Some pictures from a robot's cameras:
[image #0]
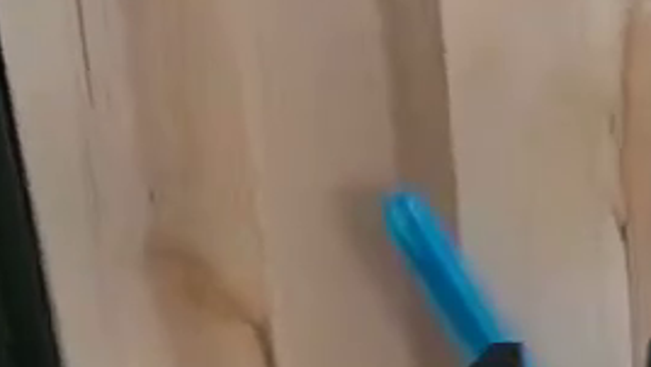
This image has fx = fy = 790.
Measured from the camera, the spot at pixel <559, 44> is 6 inches away.
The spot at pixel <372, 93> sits 7 inches from the camera.
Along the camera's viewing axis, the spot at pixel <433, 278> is 7 inches out.
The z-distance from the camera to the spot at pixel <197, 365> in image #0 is 7 inches.
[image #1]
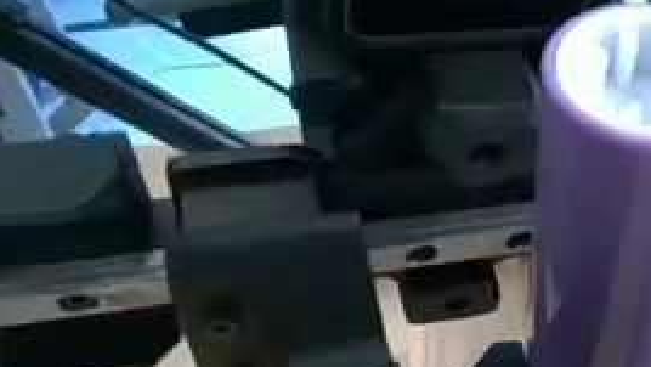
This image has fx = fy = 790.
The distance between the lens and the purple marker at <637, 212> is 2 inches.
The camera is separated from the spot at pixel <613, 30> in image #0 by 6 inches.
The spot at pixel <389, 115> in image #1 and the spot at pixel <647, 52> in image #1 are 3 inches apart.
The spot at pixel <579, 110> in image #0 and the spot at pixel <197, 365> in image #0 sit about 4 inches from each other.
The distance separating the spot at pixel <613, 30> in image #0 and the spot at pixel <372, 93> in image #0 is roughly 2 inches.
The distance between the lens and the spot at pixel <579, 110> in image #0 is 6 inches.
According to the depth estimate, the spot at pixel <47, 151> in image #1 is 5 inches from the camera.
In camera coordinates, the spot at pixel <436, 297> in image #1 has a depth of 7 inches.
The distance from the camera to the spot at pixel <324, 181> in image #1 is 6 inches.
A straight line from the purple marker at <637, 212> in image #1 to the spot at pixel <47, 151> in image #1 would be 4 inches long.
